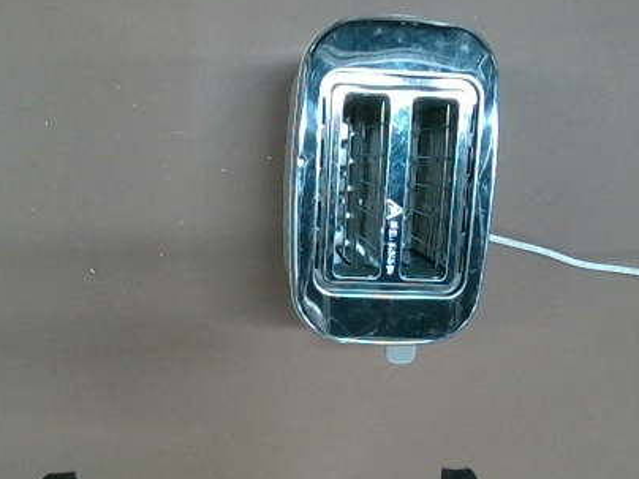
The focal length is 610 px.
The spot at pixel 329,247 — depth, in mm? approx. 466 millimetres
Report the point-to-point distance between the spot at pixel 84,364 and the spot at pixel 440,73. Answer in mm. approx. 467 millimetres
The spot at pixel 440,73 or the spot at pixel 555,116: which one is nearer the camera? the spot at pixel 440,73
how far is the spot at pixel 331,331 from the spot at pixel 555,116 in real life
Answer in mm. approx. 358 millimetres
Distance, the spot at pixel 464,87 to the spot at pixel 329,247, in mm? approx. 154 millimetres
